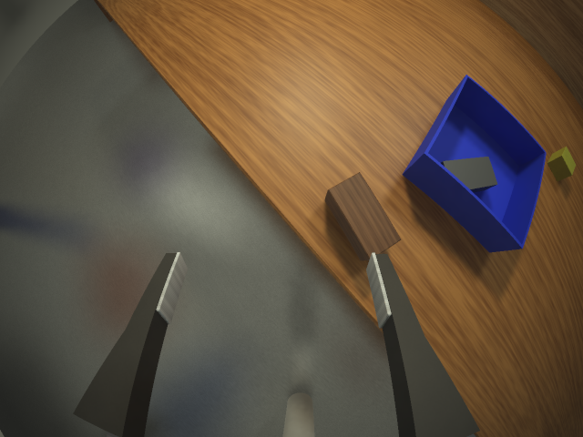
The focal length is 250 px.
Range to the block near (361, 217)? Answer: about 0.184 m
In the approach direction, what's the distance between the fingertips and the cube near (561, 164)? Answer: about 0.109 m
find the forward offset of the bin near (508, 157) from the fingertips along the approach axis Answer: about 0.129 m
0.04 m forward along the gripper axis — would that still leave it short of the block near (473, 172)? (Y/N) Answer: Y
